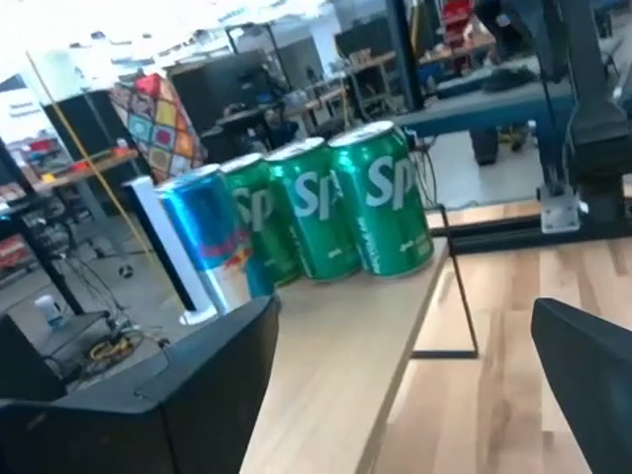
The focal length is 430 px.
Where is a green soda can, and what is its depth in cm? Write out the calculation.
Pixel: (373, 169)
Opposite edges: (360, 128), (407, 273)
Span in pixels = sqrt((407 - 360)**2 + (273 - 128)**2) = 152 px
True span ~ 12.4 cm
Distance from the camera = focal length * true span / span in pixels = 430 * 12.4 / 152 = 35.1 cm
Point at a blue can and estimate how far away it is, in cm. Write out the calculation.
Pixel: (198, 199)
Opposite edges: (187, 252), (244, 226)
Span in pixels = sqrt((244 - 187)**2 + (252 - 226)**2) = 63 px
True span ~ 4.7 cm
Distance from the camera = focal length * true span / span in pixels = 430 * 4.7 / 63 = 32.1 cm
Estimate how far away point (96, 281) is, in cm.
335.8
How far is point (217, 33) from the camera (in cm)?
468.4
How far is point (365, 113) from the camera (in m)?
5.162
